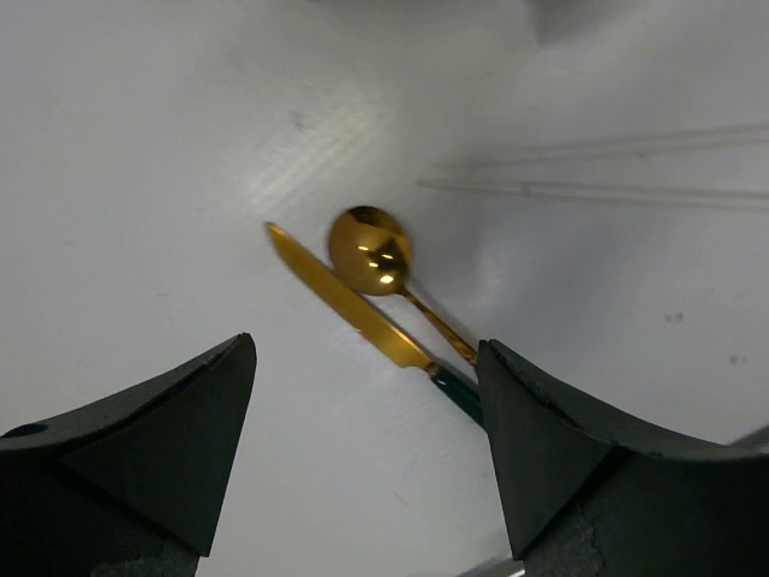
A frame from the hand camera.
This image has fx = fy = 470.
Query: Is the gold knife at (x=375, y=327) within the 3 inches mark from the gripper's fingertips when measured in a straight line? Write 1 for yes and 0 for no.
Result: 0
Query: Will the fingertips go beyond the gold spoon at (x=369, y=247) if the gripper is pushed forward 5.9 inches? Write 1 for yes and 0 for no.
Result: 1
